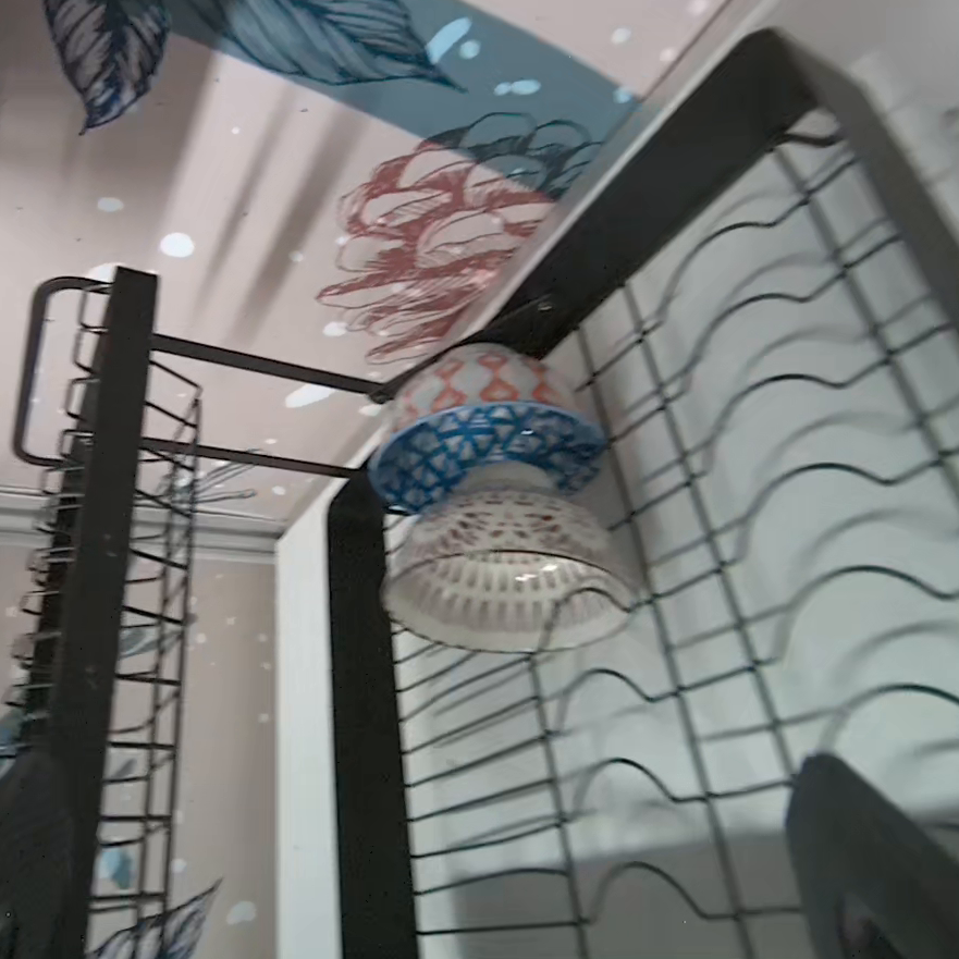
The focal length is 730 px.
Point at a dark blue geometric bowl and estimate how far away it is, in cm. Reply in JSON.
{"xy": [466, 439], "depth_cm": 33.2}
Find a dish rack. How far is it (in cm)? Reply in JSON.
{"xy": [908, 778], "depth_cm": 22.3}
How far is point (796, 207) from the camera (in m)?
0.288
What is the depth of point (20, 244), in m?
0.502
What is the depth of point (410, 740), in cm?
47.3
